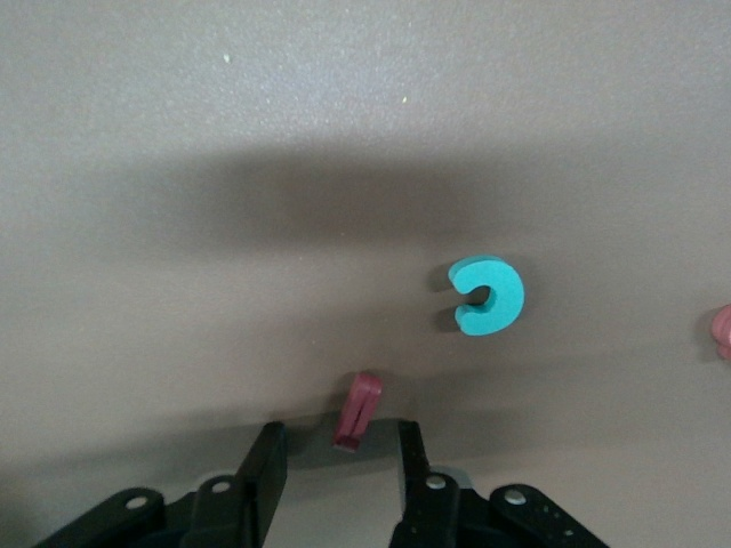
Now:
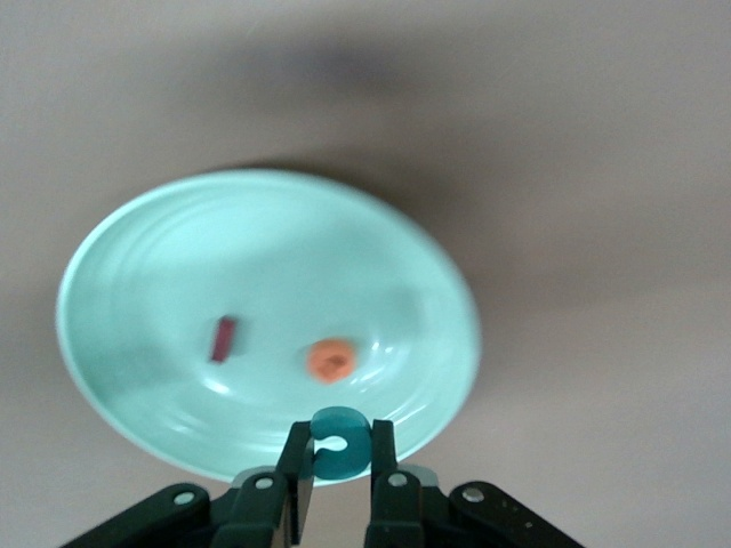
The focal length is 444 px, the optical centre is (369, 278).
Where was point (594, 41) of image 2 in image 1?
[23, 280]
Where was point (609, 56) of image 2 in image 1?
[51, 297]
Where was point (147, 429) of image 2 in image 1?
out of view
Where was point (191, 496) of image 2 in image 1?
on the gripper
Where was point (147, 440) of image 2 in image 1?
out of view
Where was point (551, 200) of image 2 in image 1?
[45, 458]
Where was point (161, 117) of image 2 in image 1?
out of view
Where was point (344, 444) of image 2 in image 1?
moved
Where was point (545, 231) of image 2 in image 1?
[52, 495]
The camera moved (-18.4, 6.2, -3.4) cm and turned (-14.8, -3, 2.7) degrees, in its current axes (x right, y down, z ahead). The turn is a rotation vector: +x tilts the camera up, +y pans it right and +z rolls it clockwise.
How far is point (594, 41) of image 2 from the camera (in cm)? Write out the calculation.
Match in image 1: (23, 280)
Lens distortion: small
With the camera's turn undone = (23, 280) rotated by (14.8, 3, -2.7) degrees = (48, 181)
Parallax in x = 48 - 594 = -546 px
Pixels from centre = 48 - 369 = -321 px
Depth = (focal length · move right - pixels from centre · move ahead) / parallax = (444 · (-18.4) - (-321) · (-3.4)) / (-546) = (-8169.6 - 1091.4) / (-546) = -9261 / (-546) = 17.0 cm
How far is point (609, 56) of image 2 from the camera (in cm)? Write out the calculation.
Match in image 1: (51, 297)
Lens distortion: small
With the camera's turn undone = (51, 297) rotated by (14.8, 3, -2.7) degrees = (78, 197)
Parallax in x = 78 - 609 = -531 px
Pixels from centre = 78 - 369 = -291 px
Depth = (focal length · move right - pixels from centre · move ahead) / parallax = (444 · (-18.4) - (-291) · (-3.4)) / (-531) = (-8169.6 - 989.4) / (-531) = -9159 / (-531) = 17.2 cm
